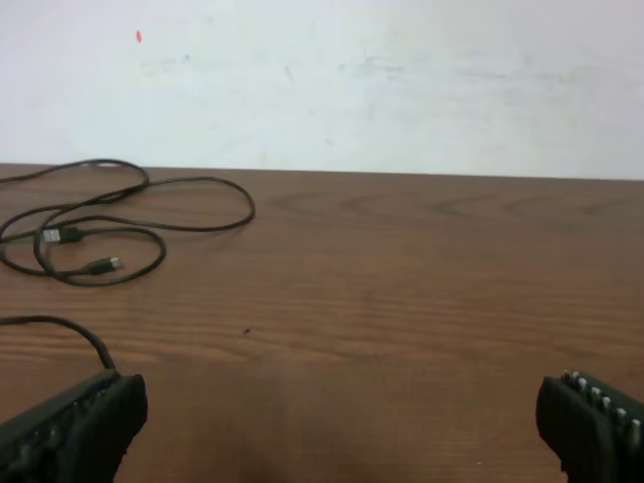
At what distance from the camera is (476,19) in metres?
0.518

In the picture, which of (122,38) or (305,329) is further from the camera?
(122,38)

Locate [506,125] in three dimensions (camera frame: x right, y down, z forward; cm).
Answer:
(25.3, -15.9, 58.3)

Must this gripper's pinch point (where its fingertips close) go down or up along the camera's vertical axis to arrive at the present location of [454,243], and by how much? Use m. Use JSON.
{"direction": "up", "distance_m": 0.032}

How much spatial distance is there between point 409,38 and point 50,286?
470mm

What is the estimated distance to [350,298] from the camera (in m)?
0.383

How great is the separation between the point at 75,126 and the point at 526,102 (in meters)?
0.596

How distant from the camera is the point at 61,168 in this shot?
0.597m

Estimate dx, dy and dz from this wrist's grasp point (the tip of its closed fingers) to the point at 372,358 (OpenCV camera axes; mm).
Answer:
(34, 54, 229)

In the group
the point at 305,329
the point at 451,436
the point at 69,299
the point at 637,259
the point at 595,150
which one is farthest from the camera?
the point at 595,150

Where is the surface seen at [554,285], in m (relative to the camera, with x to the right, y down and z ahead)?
(0.224, 0.042, 0.405)

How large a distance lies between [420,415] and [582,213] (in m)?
0.394

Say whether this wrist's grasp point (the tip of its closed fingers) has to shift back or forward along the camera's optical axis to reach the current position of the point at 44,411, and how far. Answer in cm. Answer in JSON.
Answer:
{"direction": "back", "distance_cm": 2.0}

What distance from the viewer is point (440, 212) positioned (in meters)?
0.524

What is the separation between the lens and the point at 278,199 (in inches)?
21.24

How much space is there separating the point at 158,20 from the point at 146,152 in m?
0.166

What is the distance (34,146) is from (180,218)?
267mm

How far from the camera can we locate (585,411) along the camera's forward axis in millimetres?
81

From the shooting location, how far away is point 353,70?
1.793ft

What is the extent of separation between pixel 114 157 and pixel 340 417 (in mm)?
491

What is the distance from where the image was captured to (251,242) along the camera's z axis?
0.457 m

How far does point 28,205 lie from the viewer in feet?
1.669

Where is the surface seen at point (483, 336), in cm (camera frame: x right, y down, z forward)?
(13.1, 7.6, 34.5)

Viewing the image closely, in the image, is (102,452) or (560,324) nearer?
(102,452)

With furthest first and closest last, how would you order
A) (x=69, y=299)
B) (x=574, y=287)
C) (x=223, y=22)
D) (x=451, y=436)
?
(x=223, y=22)
(x=574, y=287)
(x=69, y=299)
(x=451, y=436)

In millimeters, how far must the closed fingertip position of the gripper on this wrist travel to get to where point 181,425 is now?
216
